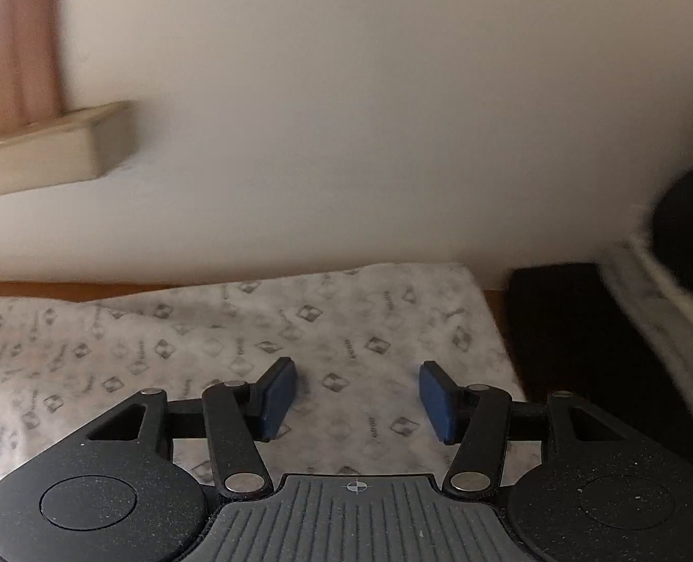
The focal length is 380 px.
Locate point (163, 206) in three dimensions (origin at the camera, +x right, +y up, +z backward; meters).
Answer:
(-0.090, 0.037, -0.176)

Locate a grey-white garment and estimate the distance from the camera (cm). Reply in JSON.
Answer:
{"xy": [684, 337], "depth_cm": 14.8}

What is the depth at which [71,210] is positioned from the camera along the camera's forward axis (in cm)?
17.1

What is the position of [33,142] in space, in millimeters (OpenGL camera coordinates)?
(-141, 62, -124)

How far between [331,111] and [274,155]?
3.2cm

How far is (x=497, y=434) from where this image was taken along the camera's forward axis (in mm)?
71

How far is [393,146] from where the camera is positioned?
16.8 centimetres

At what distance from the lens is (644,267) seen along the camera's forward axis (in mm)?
194

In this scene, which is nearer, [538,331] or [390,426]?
[390,426]

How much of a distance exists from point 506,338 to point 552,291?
0.152 ft

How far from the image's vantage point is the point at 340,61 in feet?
0.469

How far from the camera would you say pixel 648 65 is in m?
0.137

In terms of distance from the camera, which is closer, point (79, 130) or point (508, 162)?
point (79, 130)

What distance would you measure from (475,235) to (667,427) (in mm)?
148

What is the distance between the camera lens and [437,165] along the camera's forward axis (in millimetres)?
174

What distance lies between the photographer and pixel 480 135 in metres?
0.165

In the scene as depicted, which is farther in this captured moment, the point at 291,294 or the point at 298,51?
the point at 291,294

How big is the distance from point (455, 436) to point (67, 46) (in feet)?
0.708
